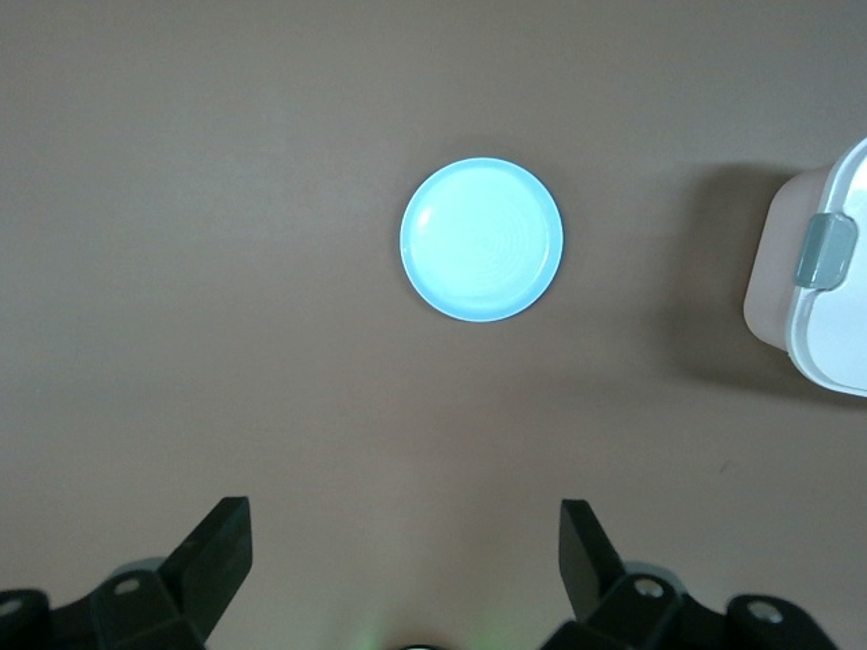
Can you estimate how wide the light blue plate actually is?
Somewhere near 18.6 centimeters.
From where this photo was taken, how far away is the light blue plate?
Roughly 60.7 centimeters.
